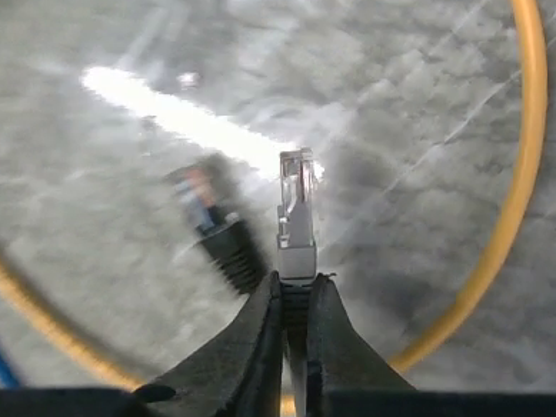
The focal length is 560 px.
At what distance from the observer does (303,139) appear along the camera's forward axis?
0.540 ft

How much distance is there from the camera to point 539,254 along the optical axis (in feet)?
0.501

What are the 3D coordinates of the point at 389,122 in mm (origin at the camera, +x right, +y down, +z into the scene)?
(31, -24, 156)

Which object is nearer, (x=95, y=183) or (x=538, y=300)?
(x=538, y=300)

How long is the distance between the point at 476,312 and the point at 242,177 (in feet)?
0.267

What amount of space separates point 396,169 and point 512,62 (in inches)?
1.63

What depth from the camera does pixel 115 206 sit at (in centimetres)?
19.1

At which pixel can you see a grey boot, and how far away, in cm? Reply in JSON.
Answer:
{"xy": [298, 262], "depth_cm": 14.1}

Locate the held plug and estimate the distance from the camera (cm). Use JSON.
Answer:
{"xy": [298, 224], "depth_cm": 14.0}

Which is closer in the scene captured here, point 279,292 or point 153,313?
point 279,292

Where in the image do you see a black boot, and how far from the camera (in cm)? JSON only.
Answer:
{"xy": [216, 224], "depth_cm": 17.1}

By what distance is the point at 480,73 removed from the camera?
145 millimetres

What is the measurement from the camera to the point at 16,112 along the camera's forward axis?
0.632ft

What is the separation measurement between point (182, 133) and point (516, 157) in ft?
0.322

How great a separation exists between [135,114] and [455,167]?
0.099 meters

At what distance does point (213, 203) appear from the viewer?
0.562ft

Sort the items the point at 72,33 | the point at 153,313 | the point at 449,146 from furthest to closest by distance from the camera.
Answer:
the point at 153,313 → the point at 72,33 → the point at 449,146

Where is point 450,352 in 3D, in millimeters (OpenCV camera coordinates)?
(53, 44, 169)

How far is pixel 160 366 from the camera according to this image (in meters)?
0.205

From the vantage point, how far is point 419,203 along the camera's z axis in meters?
0.159
